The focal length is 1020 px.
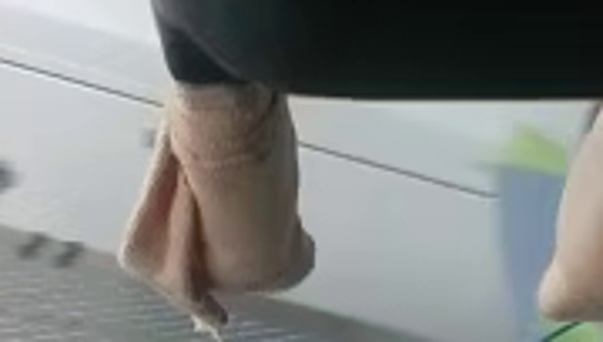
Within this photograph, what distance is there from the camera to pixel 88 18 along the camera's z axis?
150.9cm

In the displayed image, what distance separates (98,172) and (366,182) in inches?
13.53

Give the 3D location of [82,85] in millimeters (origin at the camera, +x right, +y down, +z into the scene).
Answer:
(-275, -107, 1309)

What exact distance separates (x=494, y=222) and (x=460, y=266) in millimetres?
115

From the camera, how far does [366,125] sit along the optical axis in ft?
4.63

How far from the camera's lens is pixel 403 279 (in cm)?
113.8

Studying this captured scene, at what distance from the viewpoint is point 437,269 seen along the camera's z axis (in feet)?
3.84

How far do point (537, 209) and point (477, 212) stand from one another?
0.251ft

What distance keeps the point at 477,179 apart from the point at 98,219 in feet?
1.62

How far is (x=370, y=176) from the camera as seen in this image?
128.9cm

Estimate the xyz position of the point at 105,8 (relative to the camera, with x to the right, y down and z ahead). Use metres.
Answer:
(-0.282, -0.235, 1.505)

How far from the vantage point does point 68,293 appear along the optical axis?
79.1 cm

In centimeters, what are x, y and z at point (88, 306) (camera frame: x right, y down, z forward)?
(-15.9, 10.2, 77.9)

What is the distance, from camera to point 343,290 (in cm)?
107.6

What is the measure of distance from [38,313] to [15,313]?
0.054ft

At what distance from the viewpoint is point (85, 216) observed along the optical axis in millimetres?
1333

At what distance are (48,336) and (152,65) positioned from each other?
0.74m

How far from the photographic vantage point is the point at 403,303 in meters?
1.07
